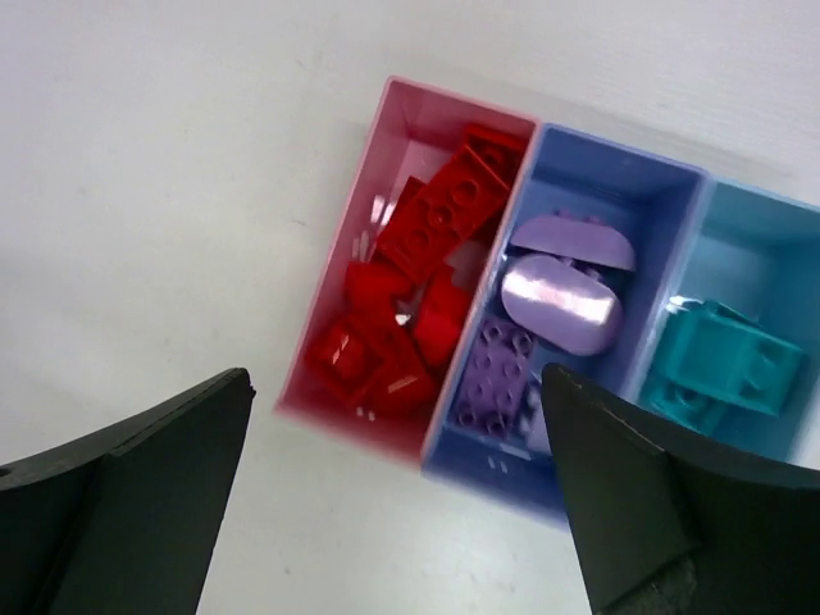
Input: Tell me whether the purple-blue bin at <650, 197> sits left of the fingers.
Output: No.
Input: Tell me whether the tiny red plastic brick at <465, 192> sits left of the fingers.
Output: No.
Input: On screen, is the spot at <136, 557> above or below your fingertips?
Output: Below.
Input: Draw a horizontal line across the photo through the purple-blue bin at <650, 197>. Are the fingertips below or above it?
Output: Below.
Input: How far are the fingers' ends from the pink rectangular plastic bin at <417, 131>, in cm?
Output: 18.1 cm.
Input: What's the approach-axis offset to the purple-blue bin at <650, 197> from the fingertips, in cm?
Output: 13.4 cm.
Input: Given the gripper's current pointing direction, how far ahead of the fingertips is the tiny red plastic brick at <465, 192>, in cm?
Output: 11.9 cm.
